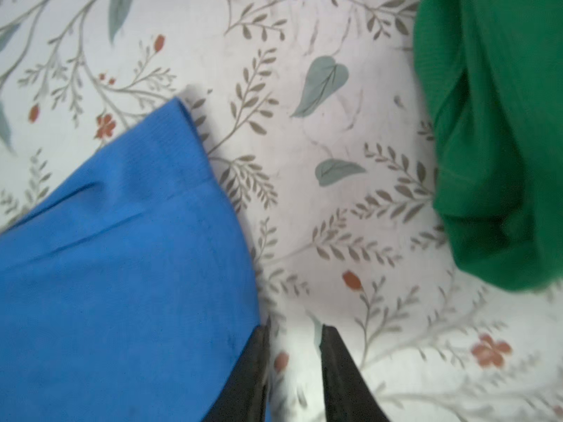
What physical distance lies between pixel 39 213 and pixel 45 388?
9.2cm

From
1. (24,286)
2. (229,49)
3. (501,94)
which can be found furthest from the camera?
(24,286)

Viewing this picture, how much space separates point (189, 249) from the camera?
123 mm

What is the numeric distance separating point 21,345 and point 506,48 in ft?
0.85

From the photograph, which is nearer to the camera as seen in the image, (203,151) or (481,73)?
(481,73)

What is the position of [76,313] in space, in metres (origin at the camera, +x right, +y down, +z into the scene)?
(-0.112, 0.053, 0.138)

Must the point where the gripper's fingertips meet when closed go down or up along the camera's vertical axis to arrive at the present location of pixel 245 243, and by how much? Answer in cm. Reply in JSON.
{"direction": "up", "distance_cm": 3.3}

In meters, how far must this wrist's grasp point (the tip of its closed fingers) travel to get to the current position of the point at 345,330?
0.03

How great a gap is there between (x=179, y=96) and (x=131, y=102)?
2.9 centimetres

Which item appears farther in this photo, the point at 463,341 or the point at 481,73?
the point at 463,341

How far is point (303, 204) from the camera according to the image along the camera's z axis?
0.373 ft

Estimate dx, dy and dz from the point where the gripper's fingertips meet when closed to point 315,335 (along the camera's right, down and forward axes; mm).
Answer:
(12, 7, 18)

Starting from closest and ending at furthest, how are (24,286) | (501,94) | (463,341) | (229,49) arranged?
(501,94) < (463,341) < (229,49) < (24,286)

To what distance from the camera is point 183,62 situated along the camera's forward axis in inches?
4.95

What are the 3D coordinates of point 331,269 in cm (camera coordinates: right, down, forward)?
(2.4, 2.6, 11.1)

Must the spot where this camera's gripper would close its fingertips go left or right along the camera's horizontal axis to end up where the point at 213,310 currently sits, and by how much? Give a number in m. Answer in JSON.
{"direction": "left", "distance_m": 0.038}

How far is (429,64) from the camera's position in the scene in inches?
3.56

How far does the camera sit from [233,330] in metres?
0.12

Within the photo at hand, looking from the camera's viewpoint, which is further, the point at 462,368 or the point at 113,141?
the point at 113,141

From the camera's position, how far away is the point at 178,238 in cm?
12.4

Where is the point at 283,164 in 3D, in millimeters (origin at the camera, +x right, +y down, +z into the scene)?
(1, -21, 116)

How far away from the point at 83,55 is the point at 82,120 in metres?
0.04

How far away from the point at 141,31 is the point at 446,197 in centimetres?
17.0

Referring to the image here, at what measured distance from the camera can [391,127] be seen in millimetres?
105

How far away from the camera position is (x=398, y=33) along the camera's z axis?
0.10 metres

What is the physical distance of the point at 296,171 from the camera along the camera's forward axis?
0.375 feet

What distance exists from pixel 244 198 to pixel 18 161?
140 millimetres
